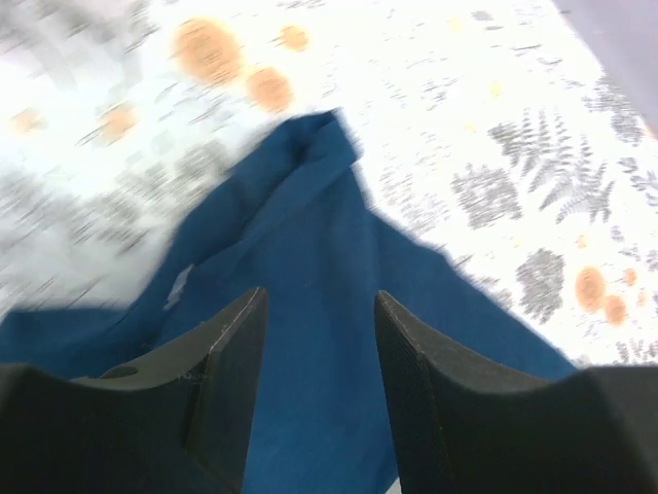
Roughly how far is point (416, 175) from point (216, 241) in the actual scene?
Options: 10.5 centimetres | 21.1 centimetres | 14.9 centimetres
14.9 centimetres
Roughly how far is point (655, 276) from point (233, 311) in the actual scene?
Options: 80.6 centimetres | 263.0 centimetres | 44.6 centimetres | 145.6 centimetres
44.6 centimetres
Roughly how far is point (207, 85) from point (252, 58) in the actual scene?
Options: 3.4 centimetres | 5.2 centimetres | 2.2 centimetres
3.4 centimetres
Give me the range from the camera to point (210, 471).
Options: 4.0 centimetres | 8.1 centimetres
8.1 centimetres
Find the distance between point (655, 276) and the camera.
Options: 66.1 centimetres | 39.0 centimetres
39.0 centimetres
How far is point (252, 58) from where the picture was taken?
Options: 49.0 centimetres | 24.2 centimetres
24.2 centimetres
